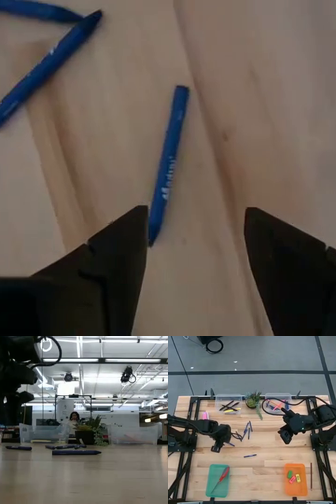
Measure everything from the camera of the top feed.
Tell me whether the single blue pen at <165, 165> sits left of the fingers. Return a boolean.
True
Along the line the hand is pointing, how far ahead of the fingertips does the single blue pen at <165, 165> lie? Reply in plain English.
In the pointing direction, the distance still to close between the jaws and the single blue pen at <165, 165> is 5.7 cm.
